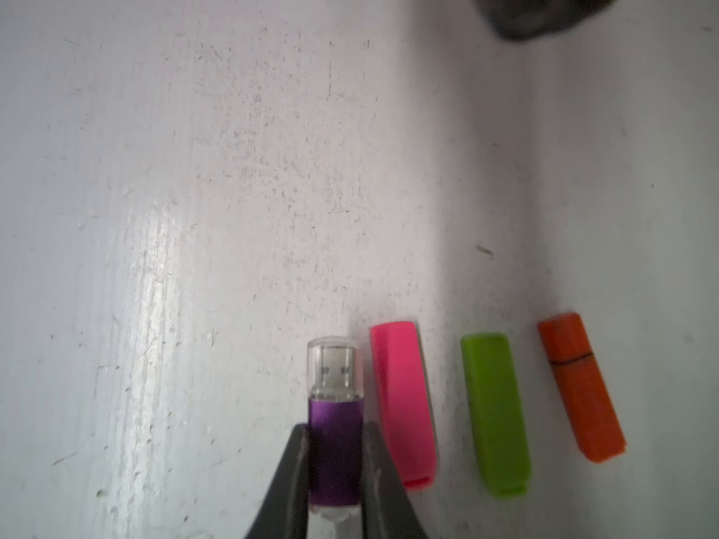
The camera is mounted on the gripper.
Query: whether the spot at pixel [459, 334] is farther from the viewer than the spot at pixel [603, 235]
Answer yes or no.
Result: No
Query: From this vantage point, how far off is the spot at pixel [52, 511]? Use metres.
Result: Roughly 0.098 m
Query: Let me know how far beyond the spot at pixel [512, 469] the spot at pixel [523, 252] sits along the viewing direction. Use metres.
Result: Roughly 0.027 m
Query: Guess how far the spot at pixel [42, 41] is from the lens. Use metres.
Result: Roughly 0.123 m
